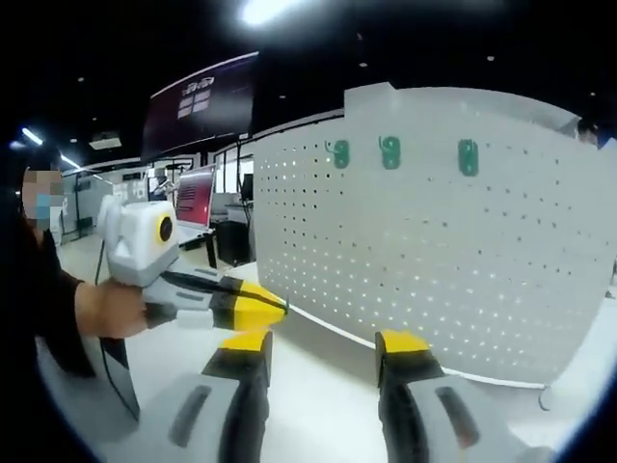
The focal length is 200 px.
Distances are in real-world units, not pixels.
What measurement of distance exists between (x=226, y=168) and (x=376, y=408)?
5.815m

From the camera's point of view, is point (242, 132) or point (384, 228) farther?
point (242, 132)

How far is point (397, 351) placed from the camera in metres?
0.075

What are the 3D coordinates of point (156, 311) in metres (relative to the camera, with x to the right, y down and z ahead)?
(-0.135, 0.061, 0.119)

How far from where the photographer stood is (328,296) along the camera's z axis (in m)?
0.359

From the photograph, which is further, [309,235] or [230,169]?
[230,169]

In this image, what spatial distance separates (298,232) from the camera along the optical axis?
1.240 feet

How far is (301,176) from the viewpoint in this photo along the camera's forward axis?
1.139 ft

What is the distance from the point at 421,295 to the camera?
0.817 feet

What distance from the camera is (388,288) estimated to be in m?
0.280

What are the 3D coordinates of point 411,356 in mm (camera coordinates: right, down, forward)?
(38, 50, 69)

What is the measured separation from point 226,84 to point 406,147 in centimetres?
66.1

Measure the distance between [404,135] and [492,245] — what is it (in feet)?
0.576

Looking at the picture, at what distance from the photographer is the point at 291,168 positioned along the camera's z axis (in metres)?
0.359

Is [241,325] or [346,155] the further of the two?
[346,155]

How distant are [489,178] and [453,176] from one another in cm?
4.7

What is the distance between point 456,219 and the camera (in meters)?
0.205

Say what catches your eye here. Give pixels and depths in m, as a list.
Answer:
- red-lit monitor (196, 195): 0.687 m
